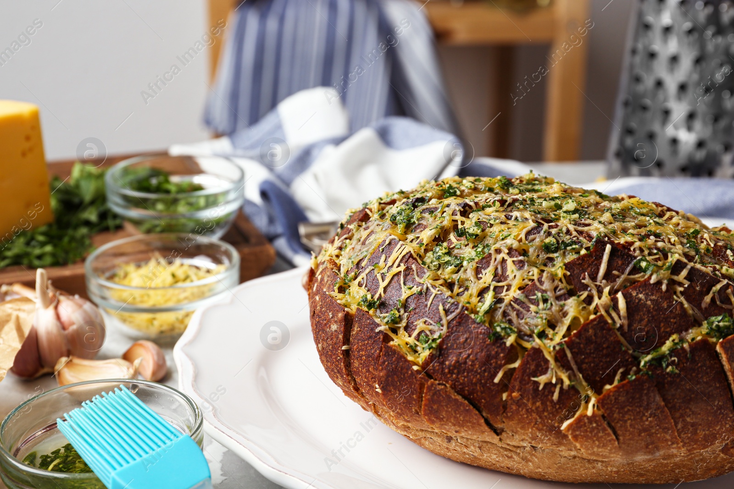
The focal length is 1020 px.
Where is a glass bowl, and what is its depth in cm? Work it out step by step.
Location: (152, 284)
Edges: (89, 296), (238, 265)
Size in the image = √((238 − 89)² + (296 − 265)²) = 152 px
True size ≈ 8.8 cm
Depth = focal length × true size / size in the image = 1020 × 8.8 / 152 = 59.1 cm
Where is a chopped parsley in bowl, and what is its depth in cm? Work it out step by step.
Location: (177, 194)
Edges: (106, 190), (243, 196)
Size in the image = √((243 − 106)² + (196 − 190)²) = 137 px
True size ≈ 9.2 cm
Depth = focal length × true size / size in the image = 1020 × 9.2 / 137 = 68.5 cm
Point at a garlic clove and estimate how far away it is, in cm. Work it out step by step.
Location: (92, 370)
Edges: (53, 370), (136, 369)
Size in the image = √((136 − 53)² + (370 − 369)²) = 83 px
True size ≈ 4.3 cm
Depth = focal length × true size / size in the image = 1020 × 4.3 / 83 = 52.8 cm
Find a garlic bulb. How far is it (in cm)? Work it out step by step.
Location: (57, 328)
Edges: (43, 372), (67, 294)
Size in the image = √((67 − 43)² + (372 − 294)²) = 82 px
True size ≈ 4.3 cm
Depth = focal length × true size / size in the image = 1020 × 4.3 / 82 = 53.5 cm
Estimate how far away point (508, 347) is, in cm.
43.7
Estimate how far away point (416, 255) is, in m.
0.47
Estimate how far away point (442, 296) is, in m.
0.45
